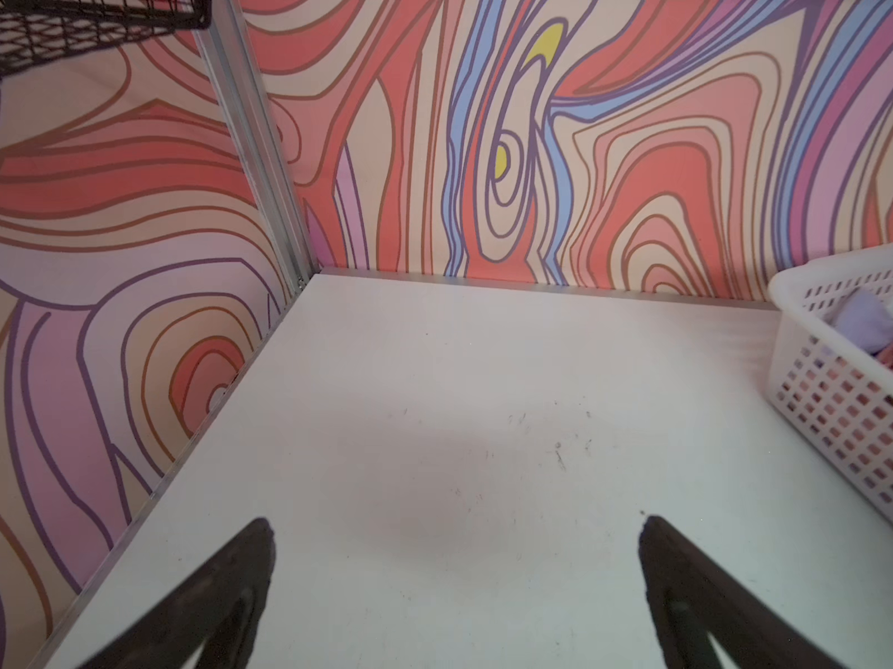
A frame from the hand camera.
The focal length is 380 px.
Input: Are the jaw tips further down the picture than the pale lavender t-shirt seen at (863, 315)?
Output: Yes.
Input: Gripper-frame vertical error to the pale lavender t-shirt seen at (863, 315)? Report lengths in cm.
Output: It's 4.2 centimeters down.
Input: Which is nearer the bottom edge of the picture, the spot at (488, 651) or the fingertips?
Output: The spot at (488, 651) is closer to the bottom edge than the fingertips.
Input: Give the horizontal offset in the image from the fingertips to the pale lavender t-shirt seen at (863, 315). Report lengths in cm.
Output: Around 33.9 centimeters to the right.
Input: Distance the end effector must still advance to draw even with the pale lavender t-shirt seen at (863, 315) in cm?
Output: 21.5 centimeters.
